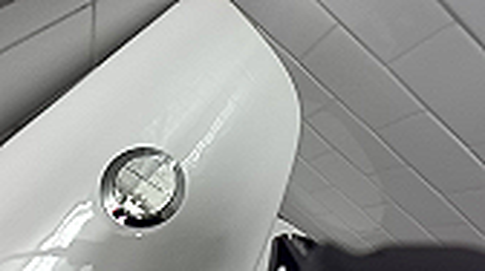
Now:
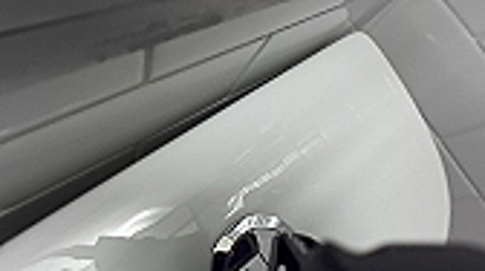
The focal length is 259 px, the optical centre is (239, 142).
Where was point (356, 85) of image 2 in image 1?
[205, 32]
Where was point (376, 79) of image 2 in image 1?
[223, 23]
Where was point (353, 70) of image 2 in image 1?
[200, 20]
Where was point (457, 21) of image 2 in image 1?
out of view
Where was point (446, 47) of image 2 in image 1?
out of view
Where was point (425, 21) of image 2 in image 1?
out of view
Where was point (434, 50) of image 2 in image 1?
out of view
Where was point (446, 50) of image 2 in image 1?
out of view
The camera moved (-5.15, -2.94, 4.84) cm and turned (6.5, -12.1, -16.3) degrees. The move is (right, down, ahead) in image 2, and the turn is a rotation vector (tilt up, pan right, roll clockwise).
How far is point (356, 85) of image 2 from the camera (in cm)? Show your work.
Match in image 1: (205, 32)
Lens distortion: small
With the camera's turn undone = (205, 32) rotated by (-6.5, 12.1, 16.3) degrees = (287, 67)
Shift in x = 287 − 356 = -69 px
Pixels from centre = 287 − 239 = 48 px
Depth = (focal length × move right − pixels from centre × move ahead) ÷ shift = (259 × (-5.15) − 48 × 4.84) ÷ (-69) = (-1333.85 − 232.32) ÷ (-69) = -1566.17 ÷ (-69) = 22.7 cm
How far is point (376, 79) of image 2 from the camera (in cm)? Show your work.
Match in image 1: (223, 23)
Lens distortion: small
With the camera's turn undone = (223, 23) rotated by (-6.5, 12.1, 16.3) degrees = (306, 62)
Shift in x = 306 − 376 = -70 px
Pixels from centre = 306 − 239 = 67 px
Depth = (focal length × move right − pixels from centre × move ahead) ÷ shift = (259 × (-5.15) − 67 × 4.84) ÷ (-70) = (-1333.85 − 324.28) ÷ (-70) = -1658.13 ÷ (-70) = 23.7 cm
